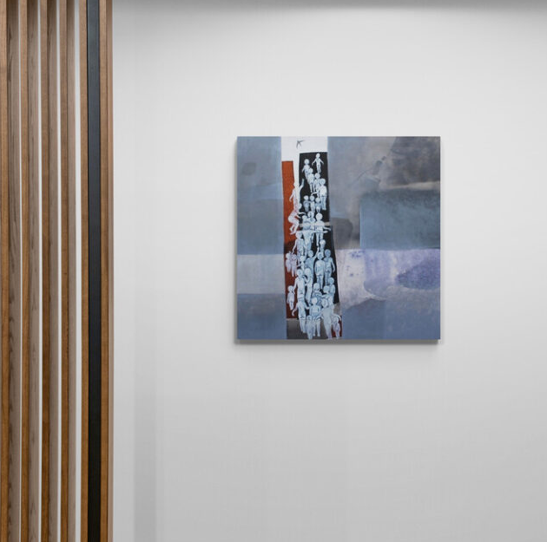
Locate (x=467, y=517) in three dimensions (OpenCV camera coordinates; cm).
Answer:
(81, 103, 254)

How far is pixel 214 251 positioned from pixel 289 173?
450 mm

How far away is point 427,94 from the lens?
8.37 ft

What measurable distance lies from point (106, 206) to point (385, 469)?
63.6 inches

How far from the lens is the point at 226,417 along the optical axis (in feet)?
8.23

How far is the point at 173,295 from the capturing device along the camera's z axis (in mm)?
2506

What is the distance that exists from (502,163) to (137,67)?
5.16 ft

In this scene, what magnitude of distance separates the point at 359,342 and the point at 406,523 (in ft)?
2.57

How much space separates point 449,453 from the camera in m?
2.55

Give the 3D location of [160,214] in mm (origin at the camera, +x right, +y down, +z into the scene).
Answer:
(-472, -235, 2509)

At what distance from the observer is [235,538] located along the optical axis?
2.50 meters

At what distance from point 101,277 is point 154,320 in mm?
820

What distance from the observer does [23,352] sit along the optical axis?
1687 mm

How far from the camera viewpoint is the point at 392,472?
2.54m

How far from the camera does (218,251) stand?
2520mm

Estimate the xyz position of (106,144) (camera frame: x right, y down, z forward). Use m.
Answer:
(-0.47, -0.36, 1.71)

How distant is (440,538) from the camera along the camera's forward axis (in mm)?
2540

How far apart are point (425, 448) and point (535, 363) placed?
581 mm
